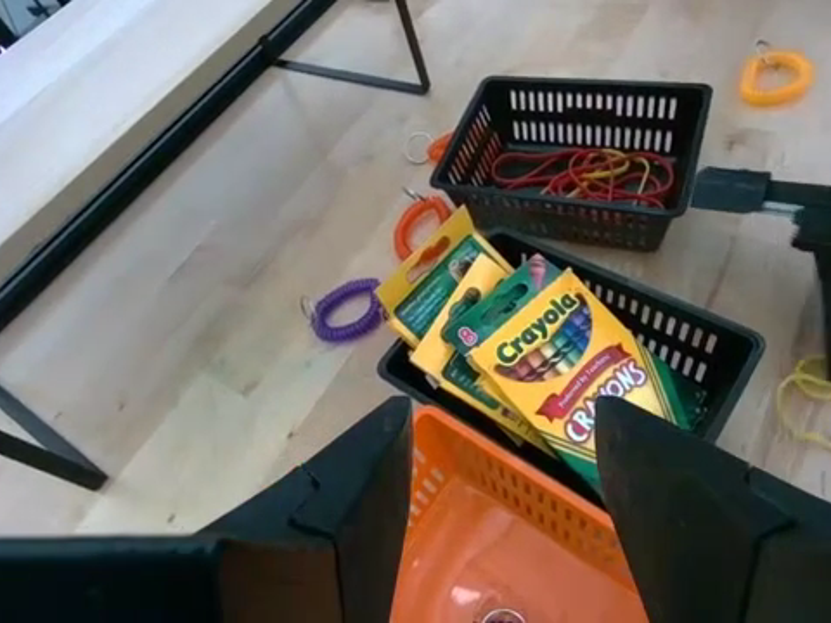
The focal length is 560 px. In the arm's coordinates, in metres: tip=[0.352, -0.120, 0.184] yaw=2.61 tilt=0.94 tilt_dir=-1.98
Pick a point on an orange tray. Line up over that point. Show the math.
Orange tray: at (497, 545)
Spot straight below the gripper: (539, 570)
Gap right in the image ≈ -0.019 m
Gap up in the image ≈ 0.013 m
Image right, in the arm's axes = (cos(yaw), sin(yaw)) = (cos(2.61), sin(2.61)) = (-0.862, 0.507)
Image up, in the arm's axes = (-sin(yaw), cos(yaw)) = (-0.507, -0.862)
Move = gap right × image right + gap up × image up = -0.019 × (-0.862, 0.507) + 0.013 × (-0.507, -0.862) = (0.010, -0.021) m
Target = tip + move = (0.352, -0.120) + (0.010, -0.021) = (0.362, -0.141) m
Distance to move = √(0.010² + (-0.021)²) = 0.023 m
Lined up before the move (within 0.02 m)? 0.023 ≥ 0.02, so no
